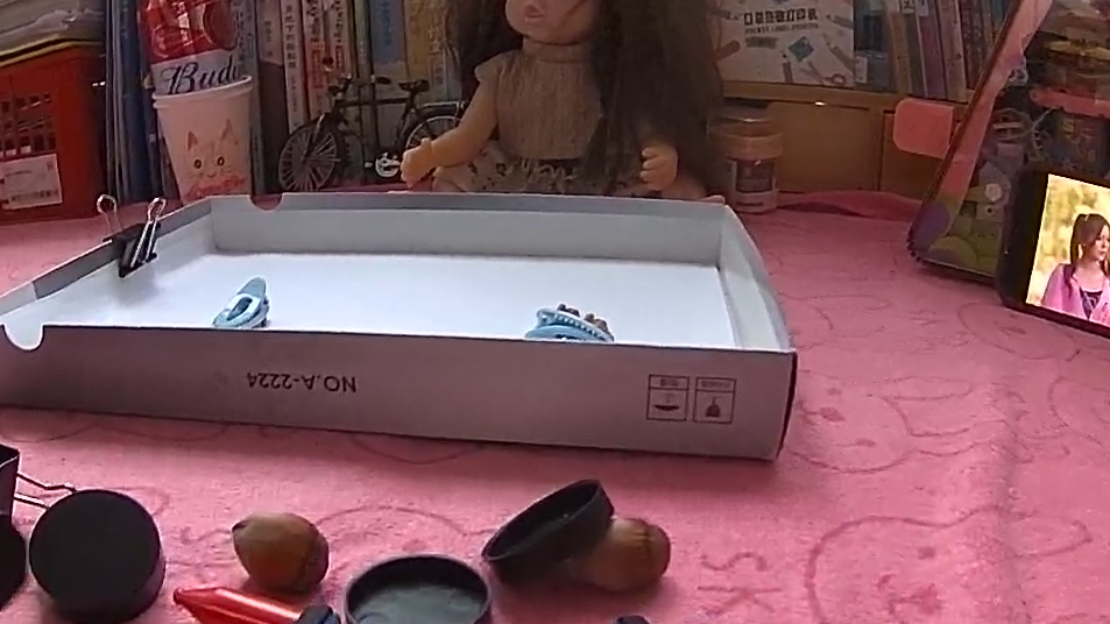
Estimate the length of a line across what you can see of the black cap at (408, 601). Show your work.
Real size: about 3.4 cm
Edge pixels: (345, 601), (490, 601)
Size in the image = 490 - 345 = 145 px
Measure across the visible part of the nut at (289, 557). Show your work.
Real size: about 2.2 cm
Edge pixels: (237, 557), (329, 557)
Size in the image = 329 - 237 = 92 px
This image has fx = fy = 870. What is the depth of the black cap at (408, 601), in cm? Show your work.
Distance = focal length * real size / size in the image = 870 * 3.4 / 145 = 20.4 cm
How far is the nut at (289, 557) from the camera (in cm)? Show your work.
Distance = focal length * real size / size in the image = 870 * 2.2 / 92 = 20.8 cm
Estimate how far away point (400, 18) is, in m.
0.65
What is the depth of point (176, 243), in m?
0.46
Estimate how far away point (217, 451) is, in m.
0.27
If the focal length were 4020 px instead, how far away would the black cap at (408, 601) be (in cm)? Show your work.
Distance = focal length * real size / size in the image = 4020 * 3.4 / 145 = 94.3 cm
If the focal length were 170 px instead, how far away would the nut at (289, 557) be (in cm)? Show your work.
Distance = focal length * real size / size in the image = 170 * 2.2 / 92 = 4.1 cm
